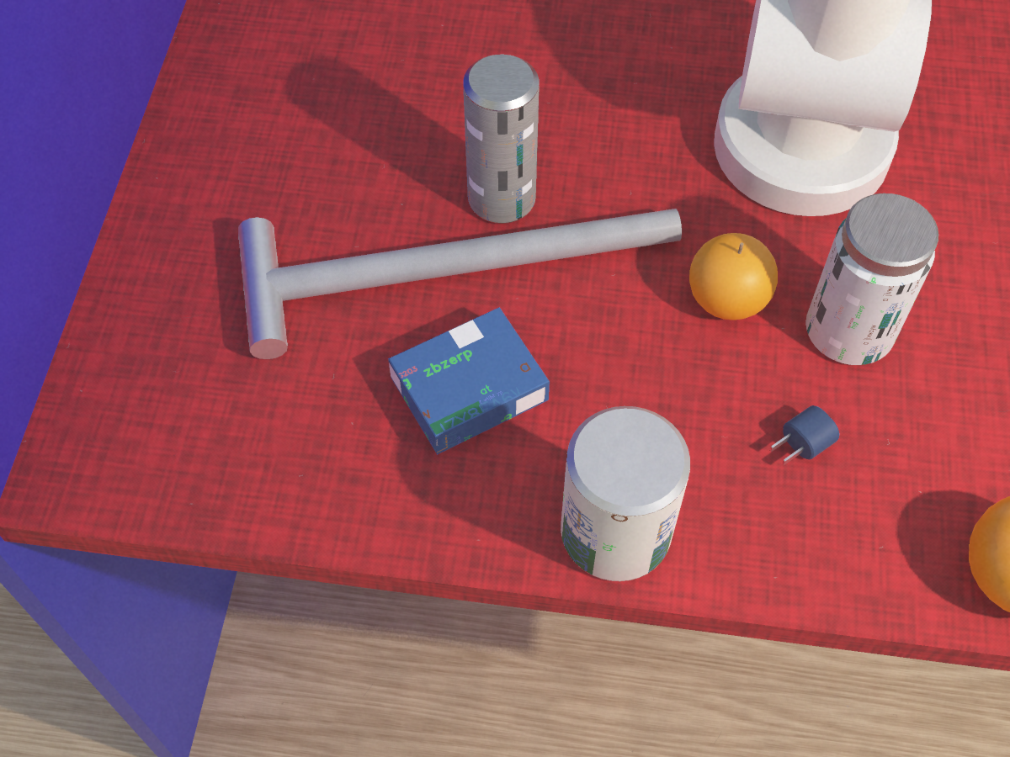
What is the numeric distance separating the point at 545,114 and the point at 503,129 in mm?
164

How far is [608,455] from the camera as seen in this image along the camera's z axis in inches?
30.17

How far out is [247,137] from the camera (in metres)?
1.039

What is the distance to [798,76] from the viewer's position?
89.8cm

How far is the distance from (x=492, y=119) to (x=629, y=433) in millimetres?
256

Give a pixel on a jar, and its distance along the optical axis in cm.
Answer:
(871, 278), 83.7 cm

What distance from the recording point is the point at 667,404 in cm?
91.1

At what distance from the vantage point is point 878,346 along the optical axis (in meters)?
0.901

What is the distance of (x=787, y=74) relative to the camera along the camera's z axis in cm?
89.8

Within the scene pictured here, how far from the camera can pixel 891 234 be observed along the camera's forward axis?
2.731 ft

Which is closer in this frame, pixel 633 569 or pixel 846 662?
pixel 633 569

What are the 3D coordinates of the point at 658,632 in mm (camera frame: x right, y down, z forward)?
(176, 292, 1471)

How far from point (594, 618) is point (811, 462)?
642mm

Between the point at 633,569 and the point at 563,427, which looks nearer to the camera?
the point at 633,569

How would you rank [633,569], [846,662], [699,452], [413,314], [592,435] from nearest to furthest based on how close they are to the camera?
[592,435] → [633,569] → [699,452] → [413,314] → [846,662]

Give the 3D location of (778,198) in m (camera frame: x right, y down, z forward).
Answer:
(0.210, -0.138, 0.982)

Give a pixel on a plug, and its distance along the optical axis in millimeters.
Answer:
[809,433], 871 millimeters

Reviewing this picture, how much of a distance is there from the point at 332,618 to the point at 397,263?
658mm

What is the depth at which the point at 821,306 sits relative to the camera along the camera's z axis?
2.947 feet
